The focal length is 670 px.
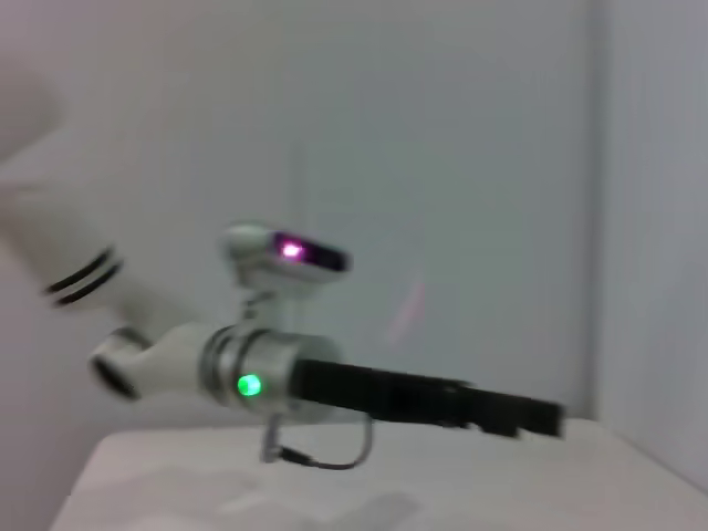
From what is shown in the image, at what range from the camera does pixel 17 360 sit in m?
0.808

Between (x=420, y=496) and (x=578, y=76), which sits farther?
(x=578, y=76)

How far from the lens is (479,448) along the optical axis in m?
0.840

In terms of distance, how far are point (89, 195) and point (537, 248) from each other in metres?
0.572

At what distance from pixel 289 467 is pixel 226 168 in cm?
36.4

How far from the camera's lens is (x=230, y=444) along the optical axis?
2.686 feet

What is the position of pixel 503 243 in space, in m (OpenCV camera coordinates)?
(0.189, -0.031, 0.890)

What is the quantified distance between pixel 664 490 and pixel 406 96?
54.7 centimetres

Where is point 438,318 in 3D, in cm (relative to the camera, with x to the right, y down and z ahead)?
(10.2, 6.7, 88.5)

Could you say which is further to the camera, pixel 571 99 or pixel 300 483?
pixel 571 99

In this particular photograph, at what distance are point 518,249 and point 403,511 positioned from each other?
393mm

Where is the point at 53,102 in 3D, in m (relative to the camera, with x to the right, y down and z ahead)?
(-0.354, -0.190, 0.779)

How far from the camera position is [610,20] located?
88.3 cm

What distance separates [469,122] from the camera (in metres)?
0.865

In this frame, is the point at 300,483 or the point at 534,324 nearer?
the point at 300,483

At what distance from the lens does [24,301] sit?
803 millimetres

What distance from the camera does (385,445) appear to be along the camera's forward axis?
836 millimetres

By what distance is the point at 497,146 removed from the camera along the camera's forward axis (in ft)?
2.871

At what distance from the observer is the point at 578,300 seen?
926 mm

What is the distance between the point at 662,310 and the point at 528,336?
0.174 metres

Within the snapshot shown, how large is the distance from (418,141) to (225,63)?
0.256m
